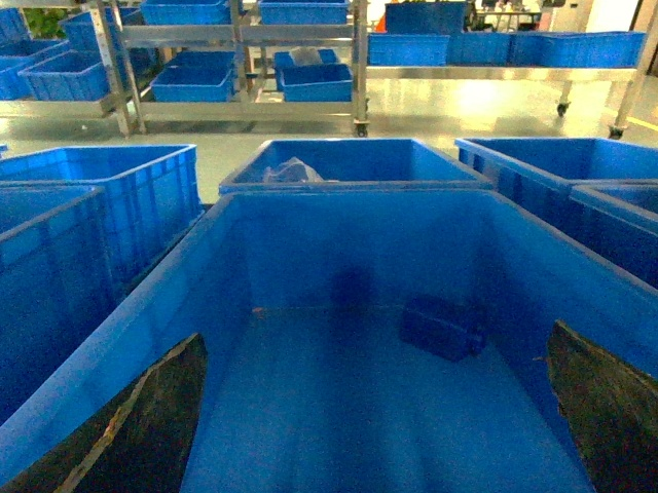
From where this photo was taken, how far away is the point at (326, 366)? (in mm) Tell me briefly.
Approximately 442 millimeters.
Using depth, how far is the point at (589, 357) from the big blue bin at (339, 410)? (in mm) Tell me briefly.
About 329 millimeters, straight-line.
